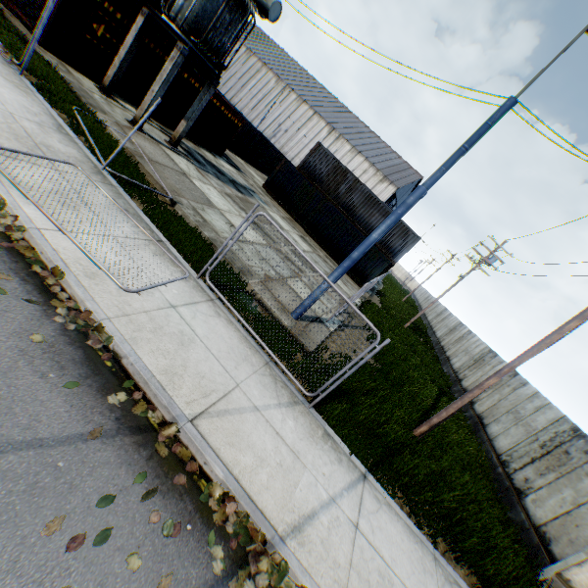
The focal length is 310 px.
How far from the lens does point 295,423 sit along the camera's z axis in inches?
228

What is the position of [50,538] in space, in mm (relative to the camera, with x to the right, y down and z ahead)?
(-2035, 2044, 2559)

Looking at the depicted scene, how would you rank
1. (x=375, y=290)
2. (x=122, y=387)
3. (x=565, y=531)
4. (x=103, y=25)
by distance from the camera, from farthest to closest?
(x=375, y=290) → (x=103, y=25) → (x=565, y=531) → (x=122, y=387)

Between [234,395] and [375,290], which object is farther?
[375,290]

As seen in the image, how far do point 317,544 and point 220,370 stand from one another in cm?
285

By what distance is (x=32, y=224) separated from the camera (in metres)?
4.73

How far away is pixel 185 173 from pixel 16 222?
29.7ft

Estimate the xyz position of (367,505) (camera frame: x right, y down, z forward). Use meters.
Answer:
(1.30, 3.77, 5.55)

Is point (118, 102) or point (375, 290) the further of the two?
point (375, 290)

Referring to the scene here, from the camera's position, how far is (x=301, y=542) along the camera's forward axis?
13.2ft

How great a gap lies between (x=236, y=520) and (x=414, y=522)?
15.3ft

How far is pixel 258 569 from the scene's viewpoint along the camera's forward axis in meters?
3.58

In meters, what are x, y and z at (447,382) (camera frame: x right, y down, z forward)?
(9.99, 5.81, 20.49)

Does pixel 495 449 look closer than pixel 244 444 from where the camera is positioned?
No

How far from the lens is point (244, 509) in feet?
12.6

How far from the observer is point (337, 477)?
553cm

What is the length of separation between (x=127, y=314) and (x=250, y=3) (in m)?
13.7

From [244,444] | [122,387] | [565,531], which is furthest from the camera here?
[565,531]

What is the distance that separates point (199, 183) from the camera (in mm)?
13301

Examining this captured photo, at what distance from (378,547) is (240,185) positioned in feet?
63.1

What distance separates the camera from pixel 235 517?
3.81 m

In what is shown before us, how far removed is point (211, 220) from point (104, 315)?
23.0 ft

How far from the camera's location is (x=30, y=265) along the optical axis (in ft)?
14.5
